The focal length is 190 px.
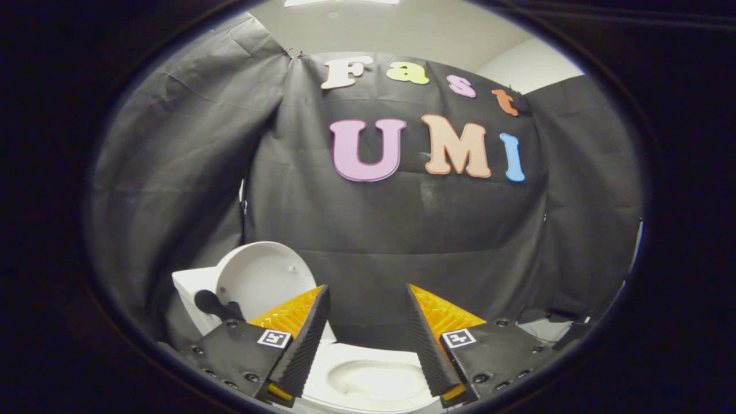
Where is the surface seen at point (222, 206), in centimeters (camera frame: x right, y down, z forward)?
(-50.9, -3.1, 49.3)

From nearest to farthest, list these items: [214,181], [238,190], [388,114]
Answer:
[214,181], [238,190], [388,114]

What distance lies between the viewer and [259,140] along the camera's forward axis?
24.77 inches

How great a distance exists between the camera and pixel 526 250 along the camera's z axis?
744 mm

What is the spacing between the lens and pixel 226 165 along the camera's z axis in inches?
18.80

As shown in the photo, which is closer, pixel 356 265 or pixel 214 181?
pixel 214 181

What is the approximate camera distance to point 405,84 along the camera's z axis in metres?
0.68

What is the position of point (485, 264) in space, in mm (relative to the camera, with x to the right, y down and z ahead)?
(524, 263, 732)

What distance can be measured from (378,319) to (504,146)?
109.9 cm

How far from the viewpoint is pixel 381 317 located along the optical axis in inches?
26.62

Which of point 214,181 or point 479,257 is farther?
point 479,257

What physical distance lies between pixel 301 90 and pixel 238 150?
18.52 inches

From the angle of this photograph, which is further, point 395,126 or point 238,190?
point 395,126

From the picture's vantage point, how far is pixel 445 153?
70.3 centimetres

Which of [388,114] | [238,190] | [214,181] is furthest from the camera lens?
[388,114]

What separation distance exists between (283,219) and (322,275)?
286 millimetres

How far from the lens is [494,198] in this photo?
0.72 meters

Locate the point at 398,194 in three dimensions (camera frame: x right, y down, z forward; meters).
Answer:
(0.103, -0.087, 0.708)

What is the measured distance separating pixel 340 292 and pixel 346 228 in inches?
11.52

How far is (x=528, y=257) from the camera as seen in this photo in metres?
0.74

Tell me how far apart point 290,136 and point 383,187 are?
18.50 inches

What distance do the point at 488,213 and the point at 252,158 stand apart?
1036mm

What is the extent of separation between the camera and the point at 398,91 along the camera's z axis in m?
0.68
